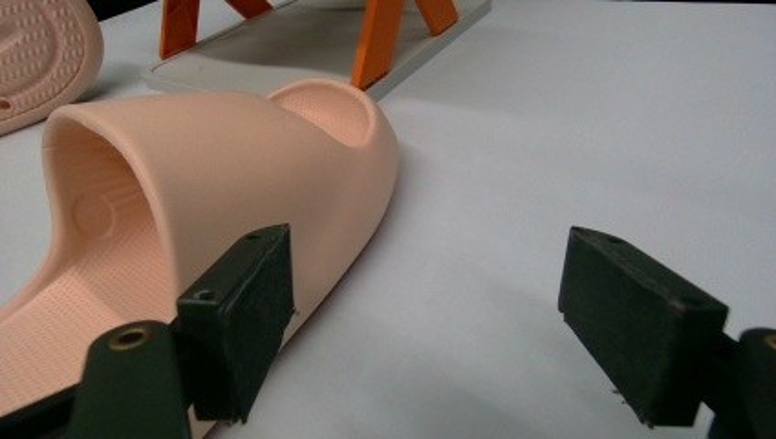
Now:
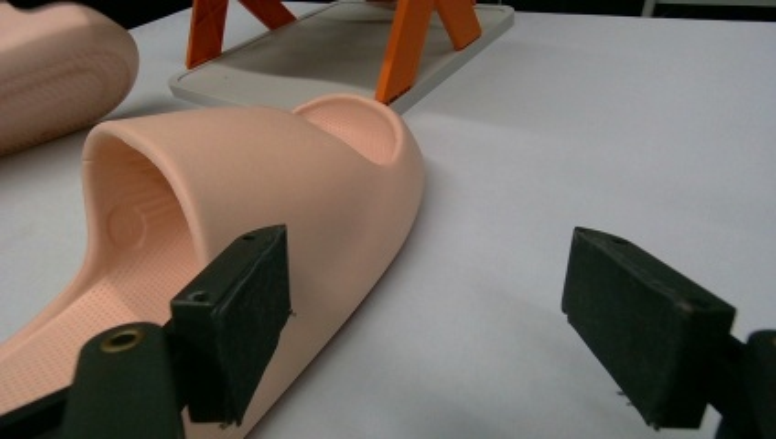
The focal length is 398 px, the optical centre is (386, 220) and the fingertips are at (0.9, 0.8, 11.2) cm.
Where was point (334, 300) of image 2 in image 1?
[307, 282]
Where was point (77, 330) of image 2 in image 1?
[44, 320]
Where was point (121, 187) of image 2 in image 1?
[86, 175]
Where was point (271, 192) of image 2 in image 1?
[238, 174]
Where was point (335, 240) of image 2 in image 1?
[307, 222]
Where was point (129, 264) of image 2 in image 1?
[97, 253]
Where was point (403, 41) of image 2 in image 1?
[377, 26]
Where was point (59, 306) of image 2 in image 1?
[25, 296]
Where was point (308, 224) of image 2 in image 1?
[277, 206]
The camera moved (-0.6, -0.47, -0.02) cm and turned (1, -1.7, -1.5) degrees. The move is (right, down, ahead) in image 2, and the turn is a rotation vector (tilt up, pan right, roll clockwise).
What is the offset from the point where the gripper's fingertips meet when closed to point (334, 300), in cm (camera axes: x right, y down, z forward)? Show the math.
Same point in image 1: (307, 282)
Lens distortion: small
With the camera's turn undone = (307, 282) rotated by (-1, 1.7, 1.5) degrees = (317, 287)
Shift in x = 317 − 334 = -17 px
Pixels from centre = 317 − 386 = -69 px
Depth = (focal length × move right − pixels from centre × move ahead) / shift = (398 × (-0.6) − (-69) × (-0.02)) / (-17) = (-238.8 − 1.38) / (-17) = -240.18 / (-17) = 14.1 cm
Right of the camera = (x − centre x) × depth / focal length = (334 − 386) × 14.1 / 398 = -1.8 cm
Down from the camera = (y − centre y) × depth / focal length = (300 − 220) × 14.1 / 398 = 2.8 cm
Offset = (right, down, depth) − fingertips = (-1.8, 2.8, 14.1) − (0.9, 0.8, 11.2) = (-2.7, 2.0, 2.9) cm
Between the fingers? no
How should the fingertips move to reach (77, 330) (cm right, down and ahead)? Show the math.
Same point in image 1: (44, 320)
Lens distortion: small
With the camera's turn undone = (44, 320) rotated by (-1, 1.7, 1.5) degrees = (60, 316)
Shift in x = 60 − 77 = -17 px
Pixels from centre = 60 − 386 = -326 px
Depth = (focal length × move right − pixels from centre × move ahead) / shift = (398 × (-0.6) − (-326) × (-0.02)) / (-17) = (-238.8 − 6.52) / (-17) = -245.32 / (-17) = 14.4 cm
Right of the camera = (x − centre x) × depth / focal length = (77 − 386) × 14.4 / 398 = -11.2 cm
Down from the camera = (y − centre y) × depth / focal length = (330 − 220) × 14.4 / 398 = 4.0 cm
Offset = (right, down, depth) − fingertips = (-11.2, 4.0, 14.4) − (0.9, 0.8, 11.2) = (-12.1, 3.2, 3.2) cm
Between the fingers? no
